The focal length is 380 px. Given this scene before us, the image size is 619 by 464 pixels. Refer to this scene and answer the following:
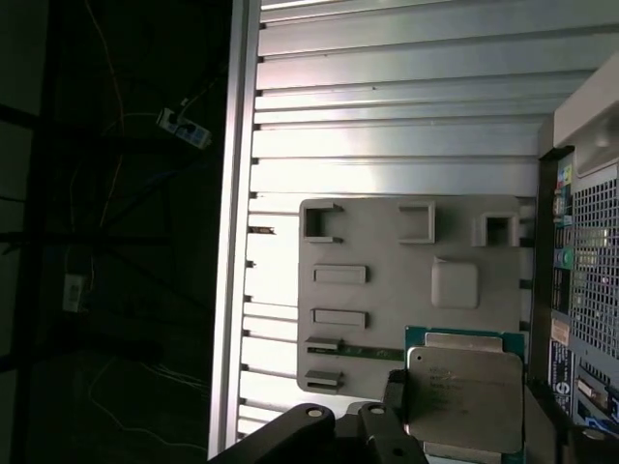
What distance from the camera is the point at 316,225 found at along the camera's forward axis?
34.4 cm

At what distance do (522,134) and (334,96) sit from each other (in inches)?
6.41

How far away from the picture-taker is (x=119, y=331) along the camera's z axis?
138.7 centimetres

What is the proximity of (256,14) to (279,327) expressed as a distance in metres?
0.308

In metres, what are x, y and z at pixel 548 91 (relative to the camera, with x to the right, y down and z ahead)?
(0.190, -0.117, 0.299)

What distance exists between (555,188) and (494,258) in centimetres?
6.9

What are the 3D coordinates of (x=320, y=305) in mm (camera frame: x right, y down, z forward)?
(11, 60, 344)

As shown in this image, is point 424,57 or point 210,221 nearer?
point 424,57

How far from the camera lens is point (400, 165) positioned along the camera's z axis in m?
0.334

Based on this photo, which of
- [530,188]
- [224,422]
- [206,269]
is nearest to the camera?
[530,188]

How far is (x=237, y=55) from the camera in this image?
378 mm

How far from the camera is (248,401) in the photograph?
1.211 ft

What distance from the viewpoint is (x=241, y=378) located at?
0.369 meters

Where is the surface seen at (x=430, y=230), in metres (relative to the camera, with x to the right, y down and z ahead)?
(0.095, -0.007, 0.297)

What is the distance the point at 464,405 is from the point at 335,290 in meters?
0.193

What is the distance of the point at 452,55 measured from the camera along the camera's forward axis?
32.2 centimetres

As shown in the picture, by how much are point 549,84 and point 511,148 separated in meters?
0.056

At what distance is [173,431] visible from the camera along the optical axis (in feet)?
4.259

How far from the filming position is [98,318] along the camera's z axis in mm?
1420

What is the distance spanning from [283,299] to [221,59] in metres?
1.126

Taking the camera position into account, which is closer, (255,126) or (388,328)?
(388,328)

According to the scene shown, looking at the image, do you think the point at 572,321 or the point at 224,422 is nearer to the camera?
the point at 572,321

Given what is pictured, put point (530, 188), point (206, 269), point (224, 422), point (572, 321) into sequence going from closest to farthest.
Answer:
point (572, 321) < point (530, 188) < point (224, 422) < point (206, 269)
